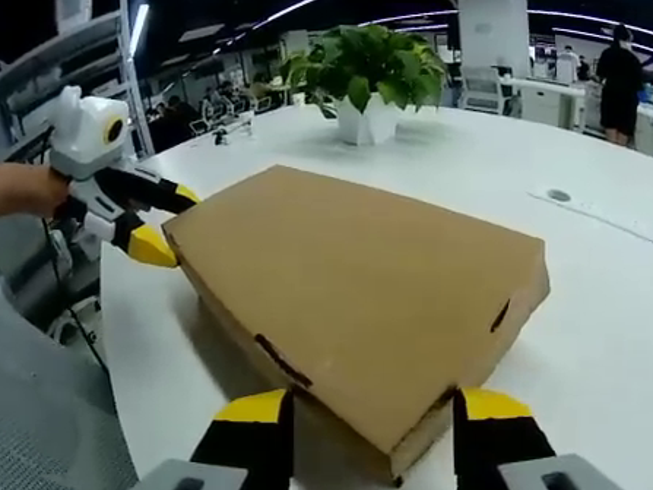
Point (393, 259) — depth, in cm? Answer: 15.9 centimetres.
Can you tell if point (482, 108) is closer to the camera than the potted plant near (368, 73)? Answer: No.
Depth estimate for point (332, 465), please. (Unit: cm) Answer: 15.4 centimetres.
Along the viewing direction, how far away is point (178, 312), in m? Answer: 0.310 metres.
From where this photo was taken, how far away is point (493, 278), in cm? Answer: 13.2 centimetres.
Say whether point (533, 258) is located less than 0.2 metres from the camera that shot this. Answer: Yes.
